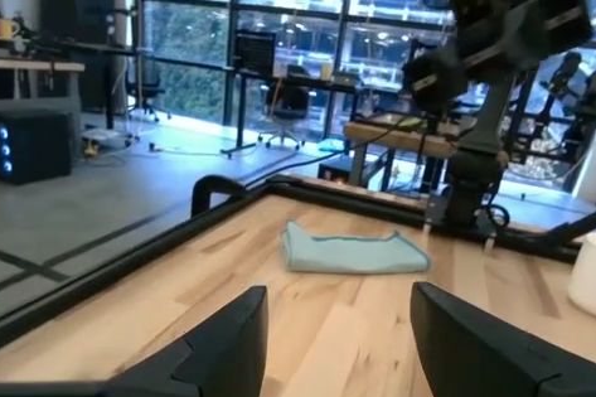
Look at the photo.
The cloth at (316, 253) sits 547 millimetres from the camera.
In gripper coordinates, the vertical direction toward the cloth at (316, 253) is down.
